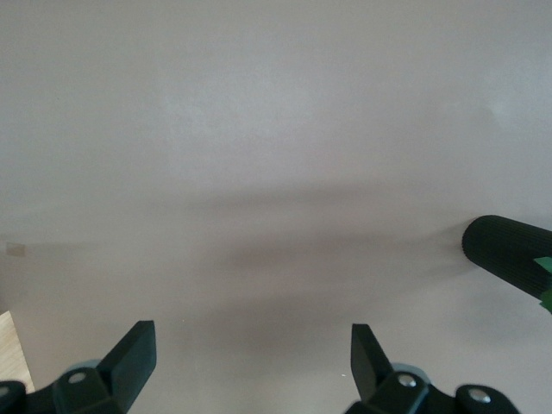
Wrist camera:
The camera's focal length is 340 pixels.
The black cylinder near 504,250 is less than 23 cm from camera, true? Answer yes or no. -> no
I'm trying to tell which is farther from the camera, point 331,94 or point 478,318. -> point 478,318
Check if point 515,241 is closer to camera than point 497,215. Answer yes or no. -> yes
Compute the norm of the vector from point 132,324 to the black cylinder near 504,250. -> 62.8 cm
